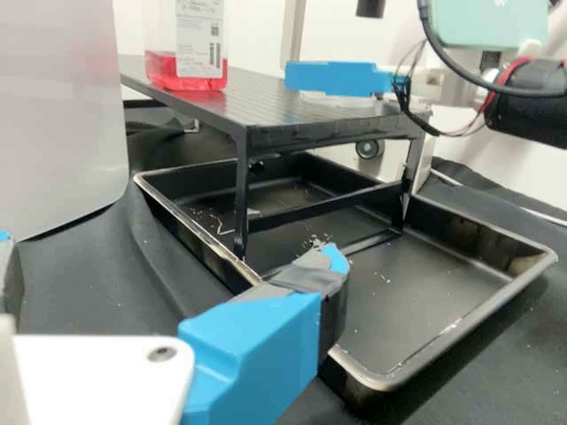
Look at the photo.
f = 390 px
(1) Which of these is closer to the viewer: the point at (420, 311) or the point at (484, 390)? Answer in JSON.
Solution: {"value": "point at (484, 390)"}
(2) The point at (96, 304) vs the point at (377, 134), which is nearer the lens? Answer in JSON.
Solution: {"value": "point at (96, 304)"}
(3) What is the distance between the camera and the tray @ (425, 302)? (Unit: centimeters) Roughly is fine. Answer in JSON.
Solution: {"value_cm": 37}
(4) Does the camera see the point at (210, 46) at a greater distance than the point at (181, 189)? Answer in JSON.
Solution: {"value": false}
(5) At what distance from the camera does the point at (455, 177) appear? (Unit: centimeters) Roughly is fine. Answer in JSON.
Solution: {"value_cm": 70}
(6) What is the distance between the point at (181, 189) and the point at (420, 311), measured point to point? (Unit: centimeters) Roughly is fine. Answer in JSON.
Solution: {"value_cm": 33}
